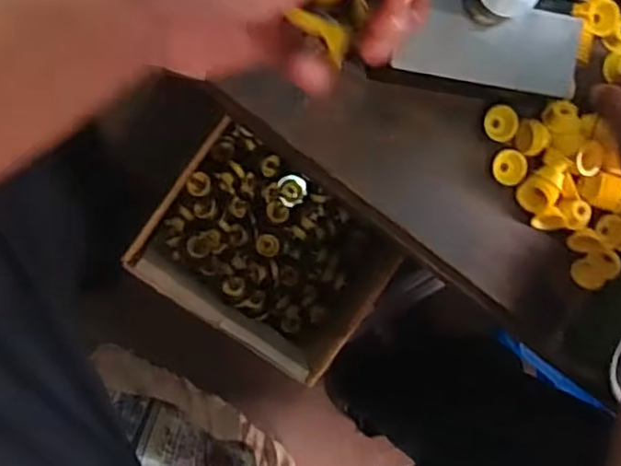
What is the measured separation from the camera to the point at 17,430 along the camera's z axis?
373 mm

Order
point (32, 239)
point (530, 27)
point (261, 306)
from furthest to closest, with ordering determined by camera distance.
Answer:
point (261, 306)
point (530, 27)
point (32, 239)

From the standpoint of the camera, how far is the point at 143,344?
86.3cm

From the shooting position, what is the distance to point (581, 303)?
19.63 inches

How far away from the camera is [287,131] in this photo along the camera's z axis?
0.45 m

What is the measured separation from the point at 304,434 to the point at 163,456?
1.130 feet

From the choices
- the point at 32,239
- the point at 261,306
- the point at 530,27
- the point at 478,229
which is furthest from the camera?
the point at 261,306

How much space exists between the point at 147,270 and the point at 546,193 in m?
0.38

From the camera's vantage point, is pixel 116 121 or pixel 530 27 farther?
pixel 116 121

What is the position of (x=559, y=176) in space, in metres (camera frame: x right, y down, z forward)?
(0.175, -0.040, 0.470)

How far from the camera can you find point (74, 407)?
0.40 meters

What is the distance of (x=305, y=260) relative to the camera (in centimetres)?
74.8

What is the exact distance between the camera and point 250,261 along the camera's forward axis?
715mm

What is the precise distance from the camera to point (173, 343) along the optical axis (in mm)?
868

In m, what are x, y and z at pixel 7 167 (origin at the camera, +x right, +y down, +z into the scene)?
(-0.123, -0.027, 0.265)

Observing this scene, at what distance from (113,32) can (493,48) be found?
27.3 centimetres

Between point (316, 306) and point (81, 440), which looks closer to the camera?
point (81, 440)

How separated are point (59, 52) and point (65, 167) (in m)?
0.17

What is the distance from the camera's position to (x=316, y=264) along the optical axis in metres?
0.75

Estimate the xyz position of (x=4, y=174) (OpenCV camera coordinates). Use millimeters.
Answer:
(-125, -24, 266)

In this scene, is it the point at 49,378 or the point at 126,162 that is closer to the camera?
the point at 49,378

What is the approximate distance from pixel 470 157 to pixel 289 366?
0.32 m

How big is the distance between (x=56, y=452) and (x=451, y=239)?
11.50 inches
